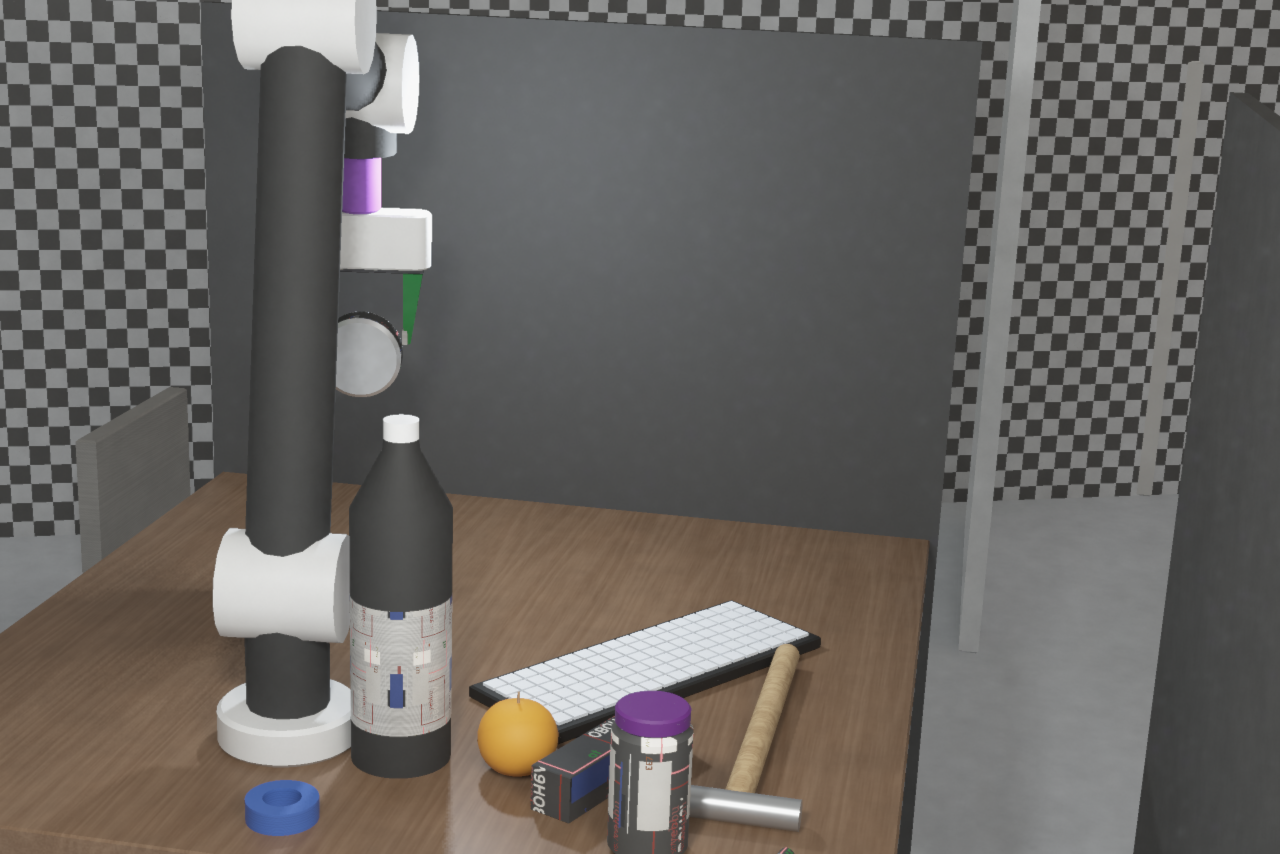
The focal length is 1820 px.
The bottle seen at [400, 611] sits 5.0 ft from the camera.
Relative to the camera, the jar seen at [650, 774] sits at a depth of 4.7 ft.
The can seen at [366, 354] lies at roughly 6.1 ft from the camera.
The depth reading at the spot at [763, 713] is 5.5 ft.
